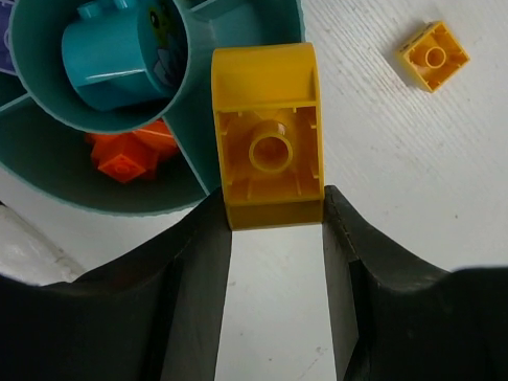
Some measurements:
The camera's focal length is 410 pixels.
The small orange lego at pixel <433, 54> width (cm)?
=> Somewhere near 3.4 cm.
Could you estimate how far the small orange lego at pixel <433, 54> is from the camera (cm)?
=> The camera is 25.7 cm from the small orange lego at pixel <433, 54>.
